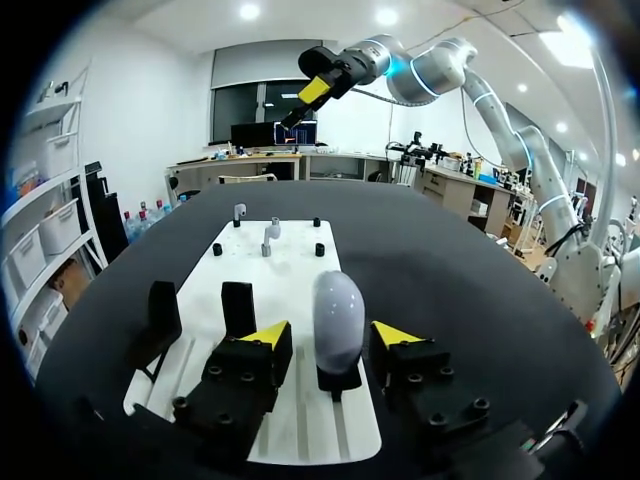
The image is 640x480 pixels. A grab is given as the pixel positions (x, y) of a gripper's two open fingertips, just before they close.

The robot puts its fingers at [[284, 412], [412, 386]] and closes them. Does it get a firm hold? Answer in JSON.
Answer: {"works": false, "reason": "misses"}

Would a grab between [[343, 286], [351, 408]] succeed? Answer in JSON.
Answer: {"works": true}

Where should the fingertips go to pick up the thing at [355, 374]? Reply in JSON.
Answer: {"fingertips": [[290, 342], [378, 339]]}

